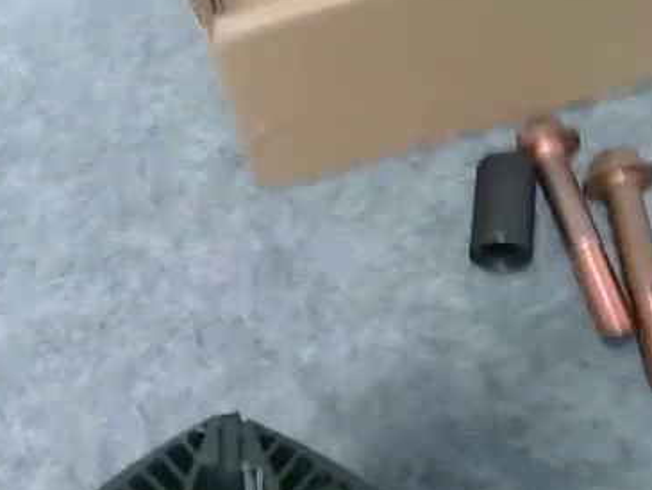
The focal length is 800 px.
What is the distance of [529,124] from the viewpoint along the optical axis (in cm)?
25.7

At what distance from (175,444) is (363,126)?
16.2 cm

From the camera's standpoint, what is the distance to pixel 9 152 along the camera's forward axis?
0.308 metres

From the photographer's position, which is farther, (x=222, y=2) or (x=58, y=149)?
(x=222, y=2)

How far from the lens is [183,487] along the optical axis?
0.111 meters

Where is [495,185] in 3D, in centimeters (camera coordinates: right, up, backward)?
(5.0, 1.8, -24.3)

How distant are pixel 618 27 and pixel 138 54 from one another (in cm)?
18.2

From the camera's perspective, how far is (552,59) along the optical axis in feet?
0.846

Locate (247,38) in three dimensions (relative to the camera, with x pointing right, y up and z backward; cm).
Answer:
(-2.2, 5.7, -22.6)

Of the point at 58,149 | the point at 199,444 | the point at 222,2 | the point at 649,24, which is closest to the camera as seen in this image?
the point at 199,444

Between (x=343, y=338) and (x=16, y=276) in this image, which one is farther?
(x=16, y=276)

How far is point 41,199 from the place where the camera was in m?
0.290

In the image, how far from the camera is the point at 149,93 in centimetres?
31.6

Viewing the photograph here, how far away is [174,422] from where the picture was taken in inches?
8.95

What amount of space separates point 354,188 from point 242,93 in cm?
5.3

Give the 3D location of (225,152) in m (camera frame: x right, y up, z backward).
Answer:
(-0.036, 0.033, -0.290)

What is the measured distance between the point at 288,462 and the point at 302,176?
0.538ft

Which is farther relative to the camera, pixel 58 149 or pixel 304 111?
pixel 58 149

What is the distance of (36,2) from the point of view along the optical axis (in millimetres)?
365

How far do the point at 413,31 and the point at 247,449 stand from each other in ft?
0.506

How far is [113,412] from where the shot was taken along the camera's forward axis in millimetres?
233

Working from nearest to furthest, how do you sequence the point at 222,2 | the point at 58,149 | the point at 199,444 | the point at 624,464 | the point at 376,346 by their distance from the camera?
the point at 199,444
the point at 624,464
the point at 376,346
the point at 58,149
the point at 222,2
